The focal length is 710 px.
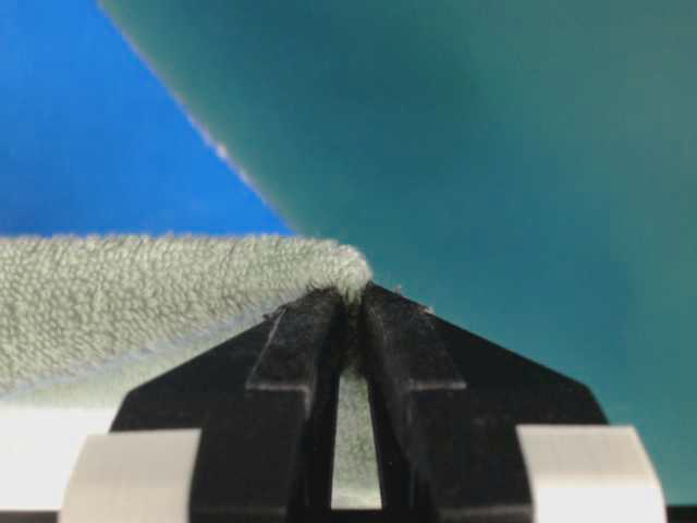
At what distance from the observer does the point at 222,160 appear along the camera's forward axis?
0.46 metres

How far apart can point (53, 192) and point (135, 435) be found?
373 mm

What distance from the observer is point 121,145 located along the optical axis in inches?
17.25

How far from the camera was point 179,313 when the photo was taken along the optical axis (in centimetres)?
15.3

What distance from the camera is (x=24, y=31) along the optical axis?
430 millimetres

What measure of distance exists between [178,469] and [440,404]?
3.1 cm

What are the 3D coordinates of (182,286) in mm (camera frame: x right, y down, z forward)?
(-35, 3, 152)

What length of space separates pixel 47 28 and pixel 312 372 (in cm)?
42.0

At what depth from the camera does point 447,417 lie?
0.268 feet

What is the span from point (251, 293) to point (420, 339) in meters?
0.05

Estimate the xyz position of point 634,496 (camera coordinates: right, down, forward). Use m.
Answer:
(0.029, 0.022, 0.071)

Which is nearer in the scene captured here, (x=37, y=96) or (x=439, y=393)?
(x=439, y=393)

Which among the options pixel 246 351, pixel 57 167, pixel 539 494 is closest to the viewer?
pixel 539 494

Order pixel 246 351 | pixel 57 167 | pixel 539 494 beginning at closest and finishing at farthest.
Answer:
1. pixel 539 494
2. pixel 246 351
3. pixel 57 167

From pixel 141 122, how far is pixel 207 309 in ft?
1.07

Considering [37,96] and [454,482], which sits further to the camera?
[37,96]

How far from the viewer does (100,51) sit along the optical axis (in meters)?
0.45

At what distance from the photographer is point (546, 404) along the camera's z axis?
83 millimetres

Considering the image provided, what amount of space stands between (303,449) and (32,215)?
1.213 ft

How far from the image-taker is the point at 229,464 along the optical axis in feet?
0.25

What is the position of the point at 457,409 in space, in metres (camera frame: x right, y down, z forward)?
(0.013, 0.016, 0.083)

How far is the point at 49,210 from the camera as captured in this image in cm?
41.2
